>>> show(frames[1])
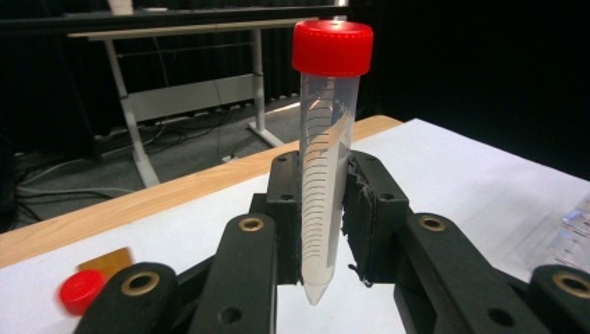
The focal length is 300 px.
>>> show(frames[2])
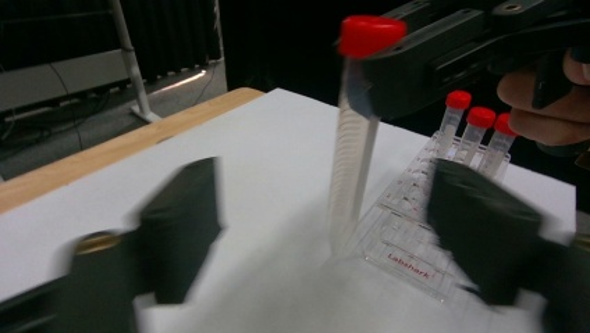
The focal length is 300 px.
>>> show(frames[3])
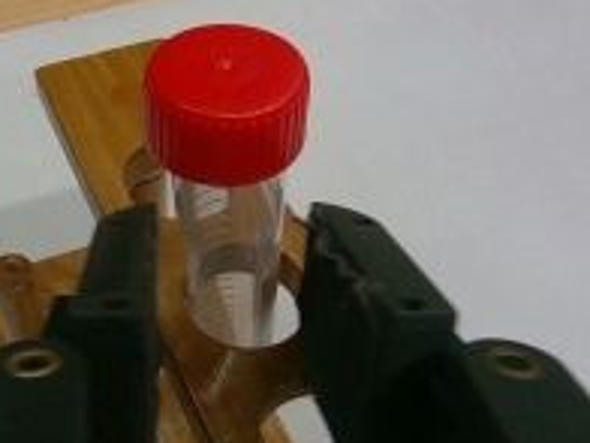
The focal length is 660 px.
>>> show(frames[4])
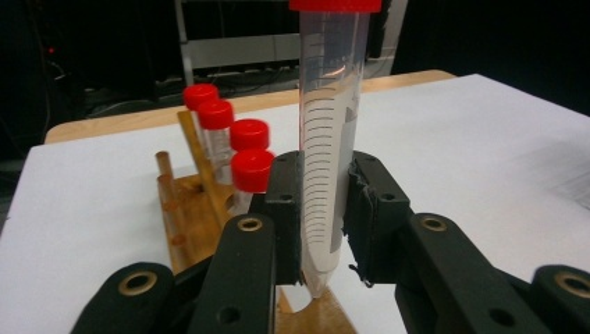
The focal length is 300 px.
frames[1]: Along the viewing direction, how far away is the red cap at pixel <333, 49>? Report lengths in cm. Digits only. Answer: 6.7
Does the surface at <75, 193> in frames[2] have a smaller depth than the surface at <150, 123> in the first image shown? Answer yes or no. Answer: Yes
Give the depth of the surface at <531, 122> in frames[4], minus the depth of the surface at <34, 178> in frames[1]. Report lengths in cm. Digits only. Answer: -106.7
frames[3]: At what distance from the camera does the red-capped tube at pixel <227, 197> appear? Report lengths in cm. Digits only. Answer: 7.4
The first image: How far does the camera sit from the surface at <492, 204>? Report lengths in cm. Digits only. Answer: 42.3
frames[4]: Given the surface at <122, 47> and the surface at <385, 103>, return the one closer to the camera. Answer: surface at <385, 103>
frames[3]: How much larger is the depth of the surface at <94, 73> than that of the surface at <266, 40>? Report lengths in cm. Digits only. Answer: 7.3
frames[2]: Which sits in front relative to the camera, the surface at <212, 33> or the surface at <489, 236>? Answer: surface at <489, 236>
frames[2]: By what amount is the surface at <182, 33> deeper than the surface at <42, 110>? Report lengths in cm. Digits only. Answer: 45.6
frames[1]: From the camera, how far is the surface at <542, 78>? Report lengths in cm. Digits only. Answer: 80.2
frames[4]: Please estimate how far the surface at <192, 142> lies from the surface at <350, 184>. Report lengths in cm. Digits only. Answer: 16.7
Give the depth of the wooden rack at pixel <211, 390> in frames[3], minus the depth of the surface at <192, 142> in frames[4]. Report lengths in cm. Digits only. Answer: -13.7
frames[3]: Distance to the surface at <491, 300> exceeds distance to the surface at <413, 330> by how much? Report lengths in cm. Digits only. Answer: 15.6
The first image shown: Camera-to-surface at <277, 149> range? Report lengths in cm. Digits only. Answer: 59.0
